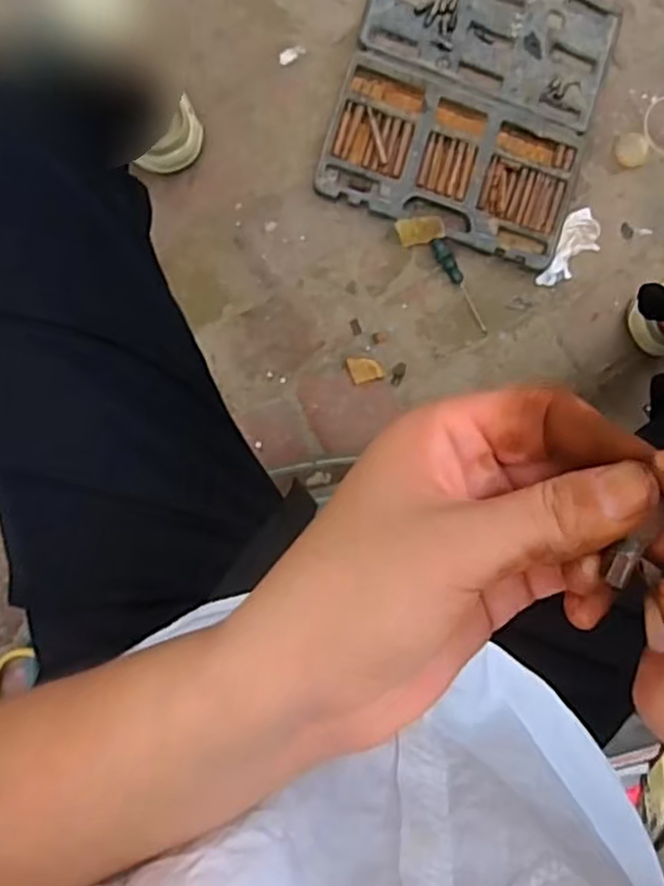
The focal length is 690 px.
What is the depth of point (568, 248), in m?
0.981
